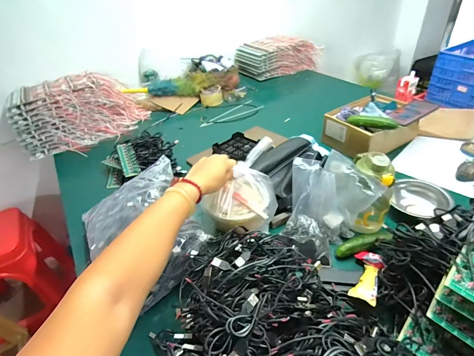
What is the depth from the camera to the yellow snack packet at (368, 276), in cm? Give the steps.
Opposite edges: (371, 252), (361, 300)
Physical span across the view ≈ 8.6 cm
Span in pixels = √((371 − 361)² + (300 − 252)²) = 49 px
Focal length ≈ 280 px
Distance from the camera = focal length × physical span ÷ span in pixels = 280 × 8.6 ÷ 49 = 49.1 cm
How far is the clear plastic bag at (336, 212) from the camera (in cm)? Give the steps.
Opposite edges: (350, 159), (292, 238)
Physical span across the view ≈ 20.2 cm
Span in pixels = √((350 − 292)² + (238 − 159)²) = 98 px
Distance from the camera = focal length × physical span ÷ span in pixels = 280 × 20.2 ÷ 98 = 57.7 cm
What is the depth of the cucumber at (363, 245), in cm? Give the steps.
Opposite edges: (335, 255), (392, 234)
Physical span across the view ≈ 12.1 cm
Span in pixels = √((392 − 335)² + (255 − 234)²) = 61 px
Distance from the camera = focal length × physical span ÷ span in pixels = 280 × 12.1 ÷ 61 = 55.5 cm
